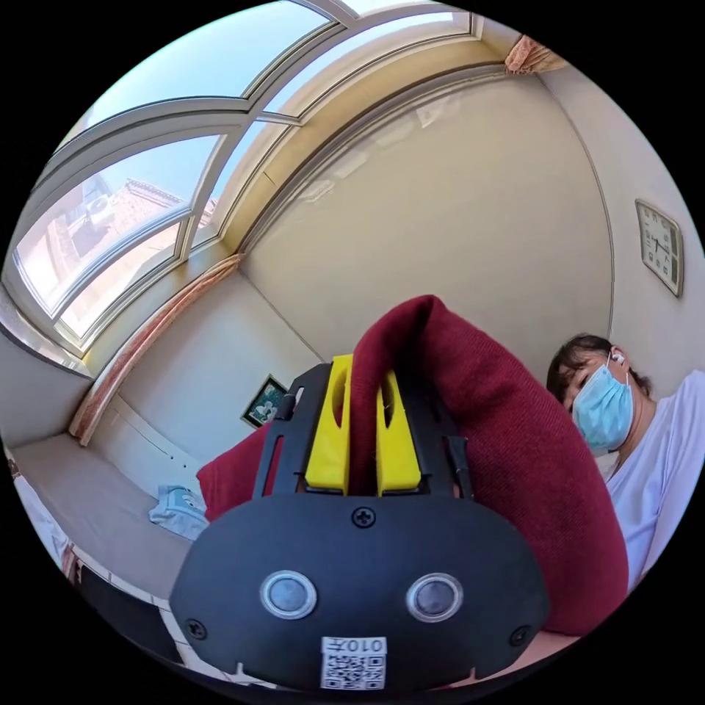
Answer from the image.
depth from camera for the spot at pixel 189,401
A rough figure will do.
Approximately 2.1 m.

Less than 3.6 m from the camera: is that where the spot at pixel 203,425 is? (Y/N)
Y

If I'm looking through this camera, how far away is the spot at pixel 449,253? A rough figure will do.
Around 1.7 m.

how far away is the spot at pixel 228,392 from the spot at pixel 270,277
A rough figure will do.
They're about 1.7 m apart.

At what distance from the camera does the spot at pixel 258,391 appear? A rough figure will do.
The camera is 2.8 m from the spot at pixel 258,391.

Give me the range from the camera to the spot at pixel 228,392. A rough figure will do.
Somewhere near 2.5 m.

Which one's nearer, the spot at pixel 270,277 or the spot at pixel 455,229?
The spot at pixel 455,229 is the nearer one.

